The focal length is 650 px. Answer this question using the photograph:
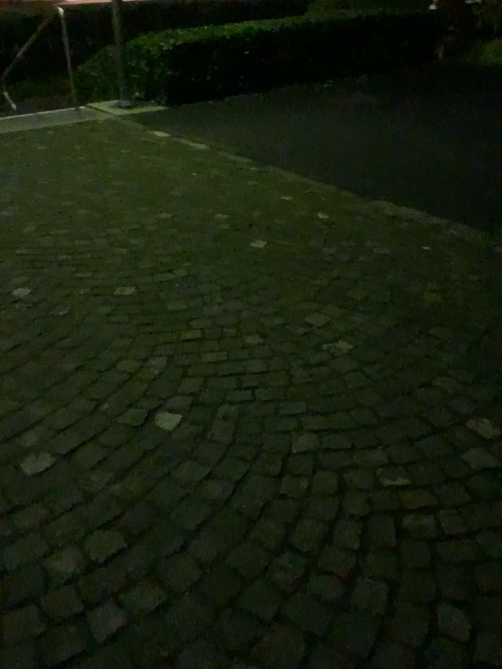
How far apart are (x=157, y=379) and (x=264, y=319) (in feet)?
1.91

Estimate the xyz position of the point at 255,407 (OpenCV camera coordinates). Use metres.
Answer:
(0.01, 0.24, 2.16)

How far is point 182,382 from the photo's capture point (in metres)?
2.30

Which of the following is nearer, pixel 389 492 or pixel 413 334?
pixel 389 492

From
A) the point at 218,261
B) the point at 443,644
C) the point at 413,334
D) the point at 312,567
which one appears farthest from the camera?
the point at 218,261

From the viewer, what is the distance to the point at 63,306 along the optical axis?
9.30 ft

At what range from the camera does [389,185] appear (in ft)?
13.9

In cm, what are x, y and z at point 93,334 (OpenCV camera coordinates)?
(-63, 0, 262)

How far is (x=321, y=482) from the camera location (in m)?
1.85

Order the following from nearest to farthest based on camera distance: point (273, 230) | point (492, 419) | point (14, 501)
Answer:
point (14, 501), point (492, 419), point (273, 230)

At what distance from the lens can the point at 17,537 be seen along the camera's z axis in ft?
5.56

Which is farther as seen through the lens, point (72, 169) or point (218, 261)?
point (72, 169)

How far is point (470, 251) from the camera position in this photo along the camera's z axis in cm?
330

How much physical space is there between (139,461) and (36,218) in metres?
2.37

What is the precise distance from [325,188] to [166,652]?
3313mm

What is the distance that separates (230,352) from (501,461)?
1.04m

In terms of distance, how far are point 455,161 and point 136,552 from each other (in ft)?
13.0

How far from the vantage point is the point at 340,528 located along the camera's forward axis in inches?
67.1

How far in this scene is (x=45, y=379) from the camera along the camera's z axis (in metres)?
2.35

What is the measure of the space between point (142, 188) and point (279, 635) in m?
3.41

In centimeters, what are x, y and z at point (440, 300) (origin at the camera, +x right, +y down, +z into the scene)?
(83, -15, 282)

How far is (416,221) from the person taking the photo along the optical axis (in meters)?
3.68

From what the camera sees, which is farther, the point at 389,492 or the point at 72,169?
the point at 72,169
